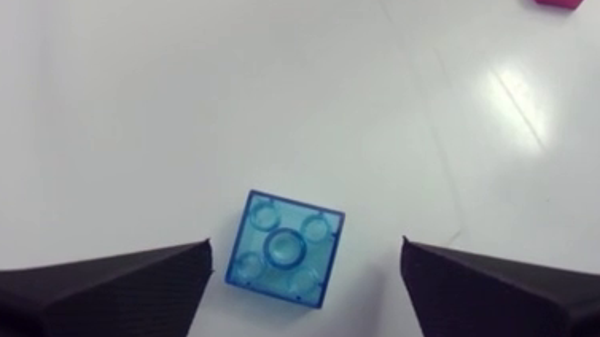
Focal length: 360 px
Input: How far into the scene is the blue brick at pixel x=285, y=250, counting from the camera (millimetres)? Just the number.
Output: 108
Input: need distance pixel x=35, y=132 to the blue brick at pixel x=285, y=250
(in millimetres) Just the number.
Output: 142
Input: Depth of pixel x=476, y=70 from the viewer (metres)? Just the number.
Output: 0.140
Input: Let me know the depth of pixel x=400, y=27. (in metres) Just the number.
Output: 0.148
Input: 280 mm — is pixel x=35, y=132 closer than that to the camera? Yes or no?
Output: Yes
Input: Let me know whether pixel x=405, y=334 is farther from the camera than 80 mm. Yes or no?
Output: Yes
